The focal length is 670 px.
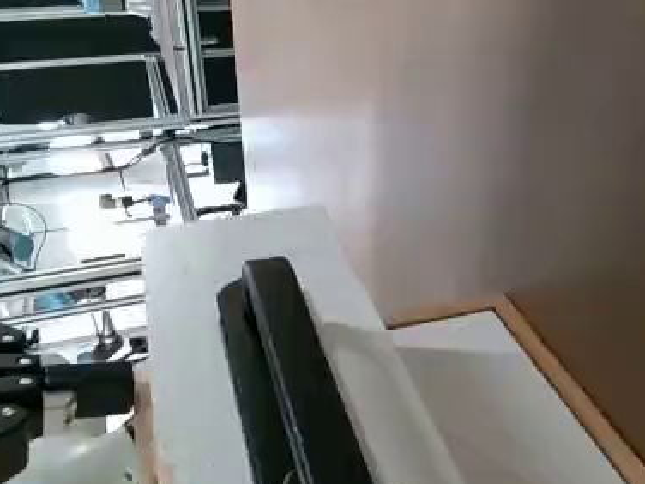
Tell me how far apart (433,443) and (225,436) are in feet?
0.206

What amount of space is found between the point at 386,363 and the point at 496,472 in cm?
9.5

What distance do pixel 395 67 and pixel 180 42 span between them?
164.4 cm

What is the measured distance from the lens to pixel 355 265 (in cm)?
68.5

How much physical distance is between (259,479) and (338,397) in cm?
3.0

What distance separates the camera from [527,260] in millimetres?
349

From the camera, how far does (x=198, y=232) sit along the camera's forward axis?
0.931 ft

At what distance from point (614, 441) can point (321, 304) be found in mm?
153

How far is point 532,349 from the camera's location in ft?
1.107

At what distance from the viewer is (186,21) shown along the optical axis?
6.441ft

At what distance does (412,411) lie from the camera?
0.667ft

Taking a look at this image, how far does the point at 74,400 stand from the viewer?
0.345 m

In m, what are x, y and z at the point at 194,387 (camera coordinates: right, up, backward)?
(-0.041, -0.047, -0.220)

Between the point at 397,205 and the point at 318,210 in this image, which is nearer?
the point at 318,210

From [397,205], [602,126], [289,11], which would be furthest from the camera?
[289,11]

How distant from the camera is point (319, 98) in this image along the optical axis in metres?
0.719

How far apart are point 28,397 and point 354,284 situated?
0.177 m

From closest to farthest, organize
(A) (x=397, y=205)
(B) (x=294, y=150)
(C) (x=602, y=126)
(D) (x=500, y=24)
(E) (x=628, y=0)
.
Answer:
(E) (x=628, y=0) < (C) (x=602, y=126) < (D) (x=500, y=24) < (A) (x=397, y=205) < (B) (x=294, y=150)

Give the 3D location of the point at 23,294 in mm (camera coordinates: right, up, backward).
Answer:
(-632, -113, -1484)

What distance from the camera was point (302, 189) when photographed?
0.881 m

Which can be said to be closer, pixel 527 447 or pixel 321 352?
pixel 321 352

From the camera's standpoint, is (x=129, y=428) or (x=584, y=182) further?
(x=129, y=428)

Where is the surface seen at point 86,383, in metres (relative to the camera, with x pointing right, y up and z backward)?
(-0.119, -0.072, -0.350)
